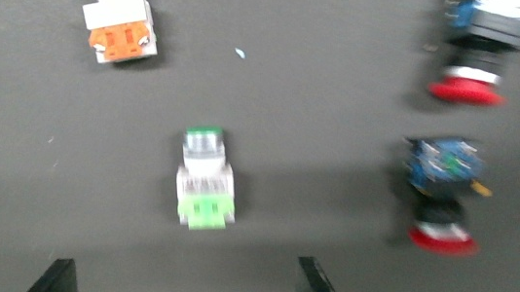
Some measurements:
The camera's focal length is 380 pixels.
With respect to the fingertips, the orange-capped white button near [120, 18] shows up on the left side of the frame.
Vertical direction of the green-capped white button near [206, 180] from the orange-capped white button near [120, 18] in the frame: down
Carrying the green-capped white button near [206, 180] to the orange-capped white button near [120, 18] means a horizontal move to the left in the frame.
